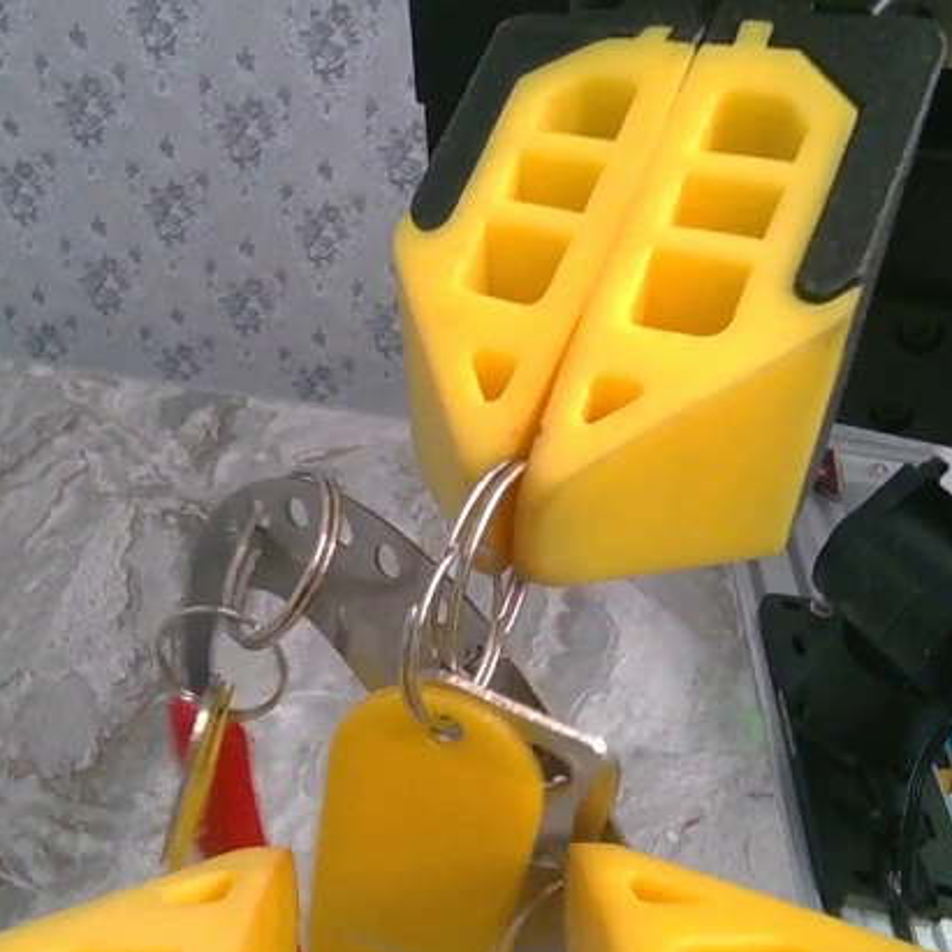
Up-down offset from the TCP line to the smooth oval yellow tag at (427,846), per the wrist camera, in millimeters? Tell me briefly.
Shift 5 millimetres up to line up.

